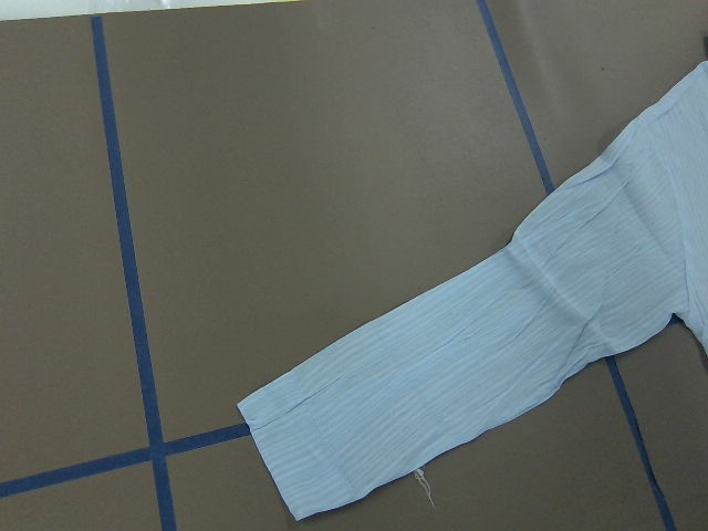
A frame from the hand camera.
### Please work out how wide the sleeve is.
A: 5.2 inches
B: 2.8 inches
A

